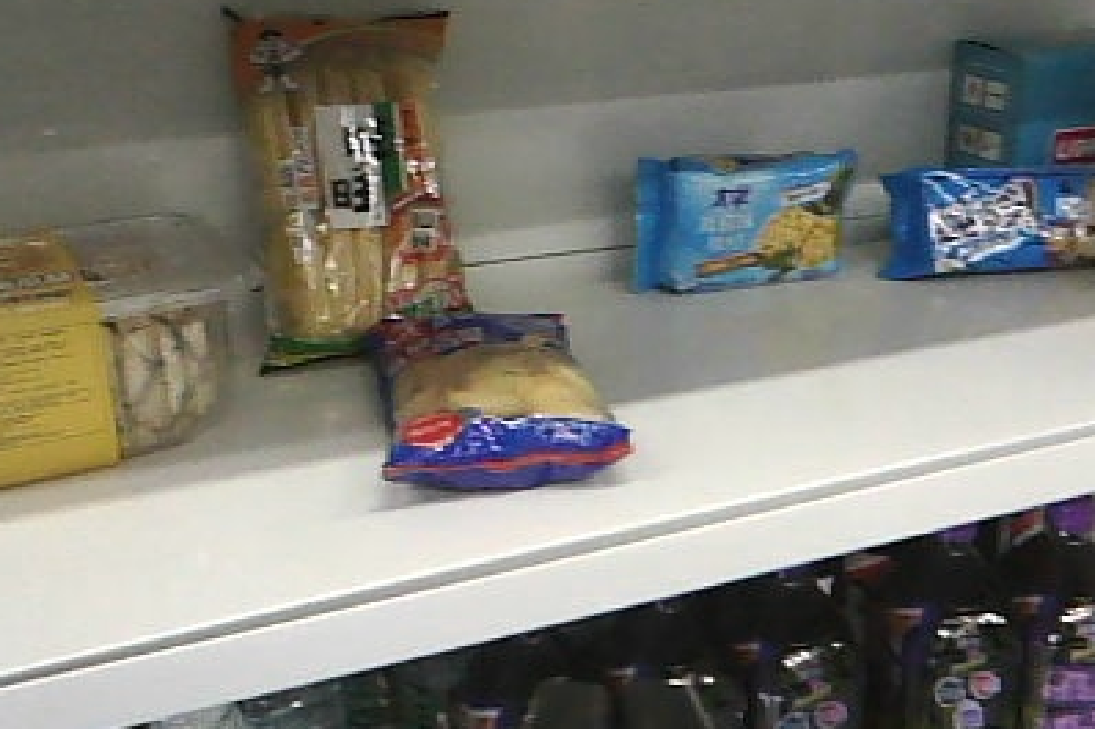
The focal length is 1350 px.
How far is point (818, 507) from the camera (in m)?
0.623
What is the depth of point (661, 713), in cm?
10.8
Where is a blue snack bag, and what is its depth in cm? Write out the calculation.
Position in the image: (722, 224)
Edge pixels: (637, 225), (840, 217)
Span in pixels = √((840 − 637)² + (225 − 217)²) = 203 px
Real span ≈ 14.0 cm
Distance from the camera = focal length × real span ÷ span in pixels = 1350 × 14.0 ÷ 203 = 93.1 cm
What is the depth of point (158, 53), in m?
0.778
